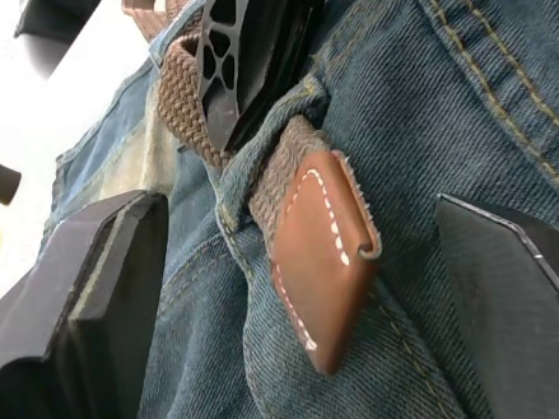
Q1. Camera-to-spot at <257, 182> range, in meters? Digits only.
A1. 0.146

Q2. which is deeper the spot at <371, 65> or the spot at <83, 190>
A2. spot at <83, 190>

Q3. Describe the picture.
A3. A brown woven belt with a stitched leather tip is threaded through a loop on blue denim clothing, with dark gripper parts around it.

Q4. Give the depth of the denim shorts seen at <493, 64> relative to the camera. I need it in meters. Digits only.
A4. 0.110

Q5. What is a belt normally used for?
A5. It is worn around the waist to hold up trousers or shorts.

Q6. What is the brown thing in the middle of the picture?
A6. The leather tip of a belt

